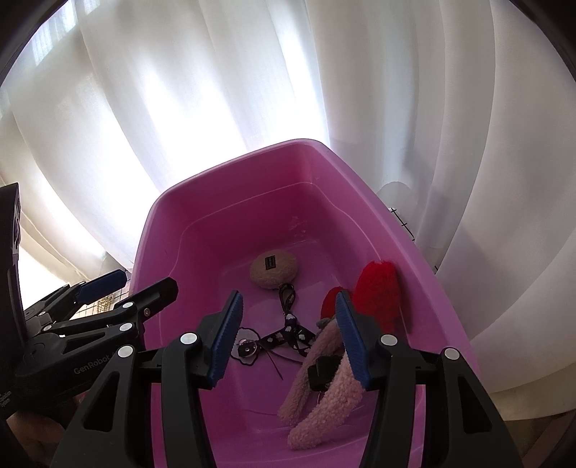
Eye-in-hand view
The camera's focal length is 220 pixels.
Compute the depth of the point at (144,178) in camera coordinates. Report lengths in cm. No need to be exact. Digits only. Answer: 33
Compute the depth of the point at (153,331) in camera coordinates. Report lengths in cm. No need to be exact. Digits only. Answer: 18
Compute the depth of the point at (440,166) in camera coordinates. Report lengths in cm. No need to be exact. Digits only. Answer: 20
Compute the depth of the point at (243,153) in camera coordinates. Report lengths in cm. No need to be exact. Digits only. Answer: 34
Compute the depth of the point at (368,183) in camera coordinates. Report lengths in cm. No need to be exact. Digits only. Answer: 34
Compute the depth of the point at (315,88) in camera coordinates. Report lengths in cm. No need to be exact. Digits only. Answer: 27
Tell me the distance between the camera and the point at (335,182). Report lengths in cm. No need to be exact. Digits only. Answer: 24
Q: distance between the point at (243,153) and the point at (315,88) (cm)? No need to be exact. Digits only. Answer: 16
